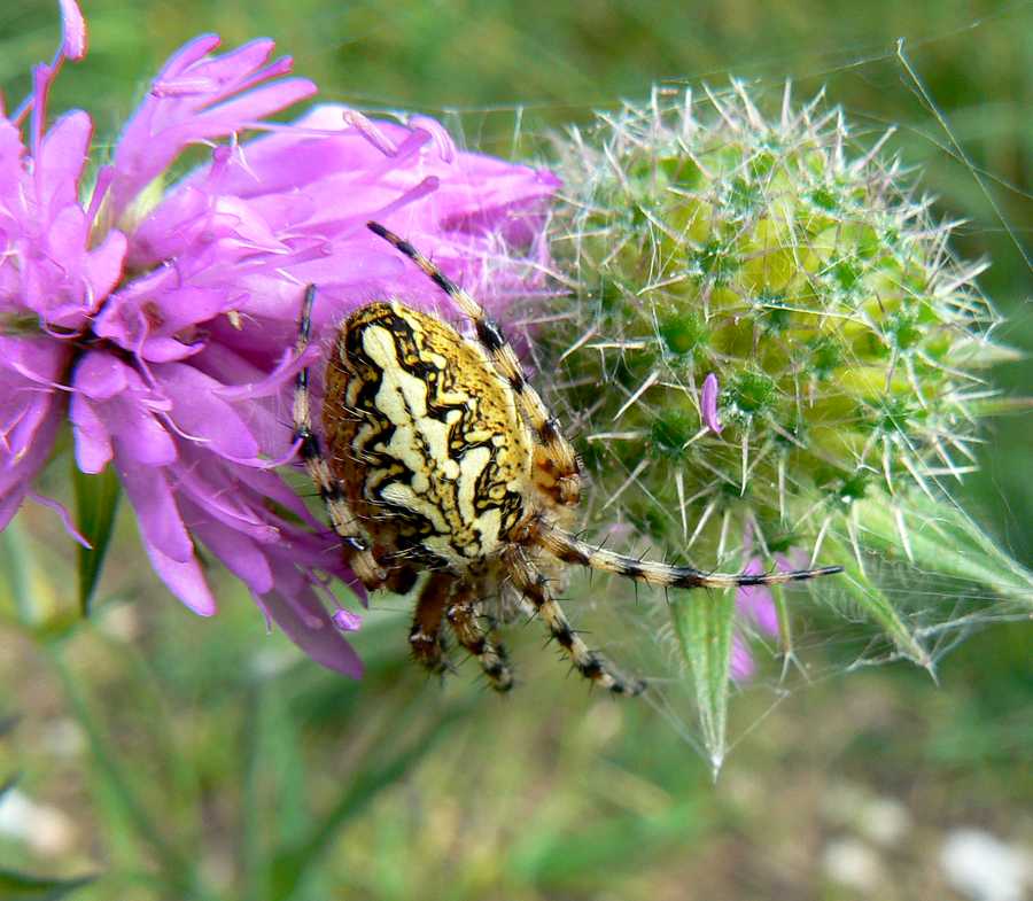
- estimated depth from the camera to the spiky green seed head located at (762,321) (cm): 5.8
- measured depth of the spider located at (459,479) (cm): 5.6
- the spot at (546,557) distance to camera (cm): 6.2
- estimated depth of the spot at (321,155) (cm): 5.8
